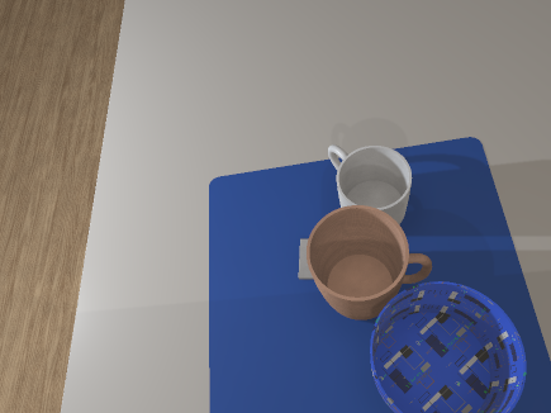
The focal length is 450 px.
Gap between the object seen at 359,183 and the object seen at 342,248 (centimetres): 1.6
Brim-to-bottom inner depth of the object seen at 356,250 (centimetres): 12.1
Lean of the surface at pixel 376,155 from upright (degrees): 1
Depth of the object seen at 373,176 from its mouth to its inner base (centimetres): 7.8
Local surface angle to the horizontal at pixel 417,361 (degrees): 0
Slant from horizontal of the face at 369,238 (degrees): 86
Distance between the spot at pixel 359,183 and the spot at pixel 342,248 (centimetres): 10.8
